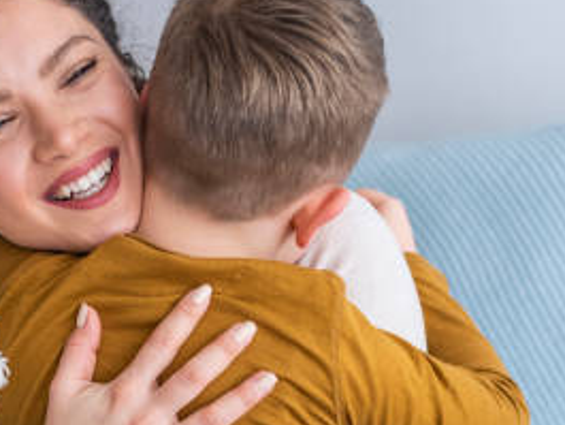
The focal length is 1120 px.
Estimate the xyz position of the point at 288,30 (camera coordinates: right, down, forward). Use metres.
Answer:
(0.01, -0.16, 0.99)

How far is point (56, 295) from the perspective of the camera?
1069 mm

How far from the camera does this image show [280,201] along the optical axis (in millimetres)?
1059

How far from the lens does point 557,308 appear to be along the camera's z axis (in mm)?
1493

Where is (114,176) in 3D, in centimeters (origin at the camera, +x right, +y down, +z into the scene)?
(-17, -4, 112)

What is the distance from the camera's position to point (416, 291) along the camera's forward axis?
119cm

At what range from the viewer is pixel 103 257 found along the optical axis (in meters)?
1.07

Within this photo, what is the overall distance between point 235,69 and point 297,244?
20cm

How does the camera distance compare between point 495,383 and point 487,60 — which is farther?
point 487,60

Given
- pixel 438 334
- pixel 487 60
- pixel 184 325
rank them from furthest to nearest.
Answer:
pixel 487 60 > pixel 438 334 > pixel 184 325

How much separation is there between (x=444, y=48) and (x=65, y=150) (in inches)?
37.8

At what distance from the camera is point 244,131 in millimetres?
991

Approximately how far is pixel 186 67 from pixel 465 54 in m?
0.97

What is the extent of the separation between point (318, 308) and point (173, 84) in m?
0.25

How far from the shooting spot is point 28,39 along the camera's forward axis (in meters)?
1.14

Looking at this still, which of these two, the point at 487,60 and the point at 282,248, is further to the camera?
the point at 487,60

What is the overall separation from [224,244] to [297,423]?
192 millimetres

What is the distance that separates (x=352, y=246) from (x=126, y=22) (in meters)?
1.06

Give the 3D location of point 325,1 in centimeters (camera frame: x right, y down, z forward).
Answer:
(4, -19, 101)

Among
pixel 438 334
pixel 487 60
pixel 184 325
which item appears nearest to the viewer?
pixel 184 325

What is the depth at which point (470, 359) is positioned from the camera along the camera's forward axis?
3.74 ft

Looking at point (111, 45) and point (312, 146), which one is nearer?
point (312, 146)

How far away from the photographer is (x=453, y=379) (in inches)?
40.8
